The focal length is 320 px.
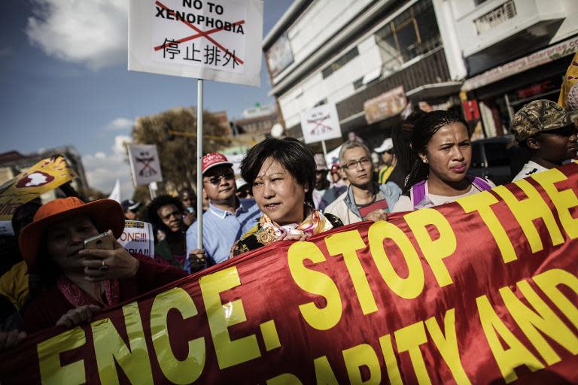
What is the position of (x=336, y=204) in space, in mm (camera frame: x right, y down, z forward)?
(449, 119, 3045)

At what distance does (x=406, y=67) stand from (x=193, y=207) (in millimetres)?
12468

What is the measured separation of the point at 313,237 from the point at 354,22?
61.3ft

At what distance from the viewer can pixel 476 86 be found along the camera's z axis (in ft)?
38.3

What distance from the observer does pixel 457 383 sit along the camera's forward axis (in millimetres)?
1407

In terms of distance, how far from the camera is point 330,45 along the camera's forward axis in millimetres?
19172

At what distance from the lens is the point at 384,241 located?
5.36 ft

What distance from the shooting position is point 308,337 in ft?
4.70

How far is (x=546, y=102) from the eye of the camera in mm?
2211

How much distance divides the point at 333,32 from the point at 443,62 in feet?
27.6

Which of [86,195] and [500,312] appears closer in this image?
[500,312]

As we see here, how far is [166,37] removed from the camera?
2326 mm

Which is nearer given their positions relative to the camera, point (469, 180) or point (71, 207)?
point (71, 207)

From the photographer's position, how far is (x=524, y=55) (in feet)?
34.6

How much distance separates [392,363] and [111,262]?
4.28 ft

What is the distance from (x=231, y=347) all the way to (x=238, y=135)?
62.3 metres

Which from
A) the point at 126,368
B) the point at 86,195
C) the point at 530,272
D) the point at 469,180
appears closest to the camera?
the point at 126,368

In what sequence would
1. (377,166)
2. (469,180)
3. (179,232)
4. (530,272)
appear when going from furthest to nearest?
(377,166) → (179,232) → (469,180) → (530,272)

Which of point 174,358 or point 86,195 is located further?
point 86,195

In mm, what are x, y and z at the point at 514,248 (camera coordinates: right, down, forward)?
(1165, 290, 1648)

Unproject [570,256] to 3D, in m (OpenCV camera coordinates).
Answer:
(1.49, 0.34, 1.68)

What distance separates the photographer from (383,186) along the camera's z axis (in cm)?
319

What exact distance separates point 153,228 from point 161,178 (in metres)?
3.94
